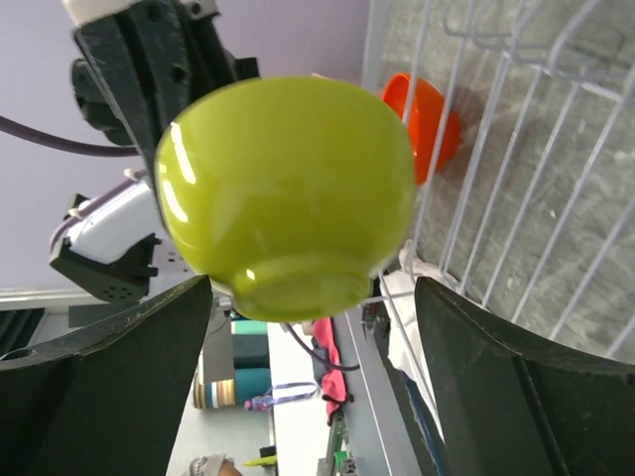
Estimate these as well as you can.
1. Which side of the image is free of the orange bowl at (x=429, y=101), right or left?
left
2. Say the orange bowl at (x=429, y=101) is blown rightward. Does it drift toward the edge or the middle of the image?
the edge
